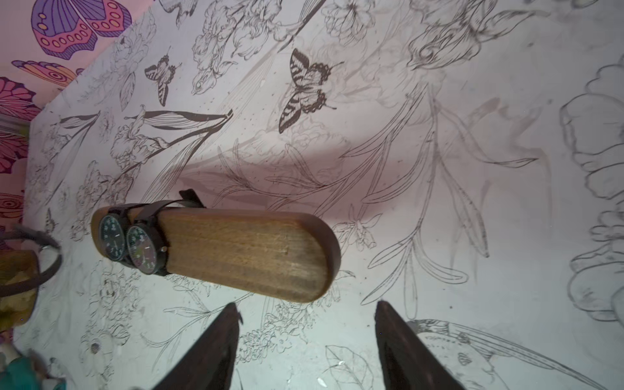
the brown wooden stand at (x=271, y=253) left/right of gripper - left
gripper lateral delta to the black watch at (x=113, y=226) - 6.7 inches to the left
the black watch at (x=113, y=226) camera depth - 7.6 inches
the brown wooden stand at (x=271, y=253) offset from the jaw tips along pointing direction - 1.6 inches
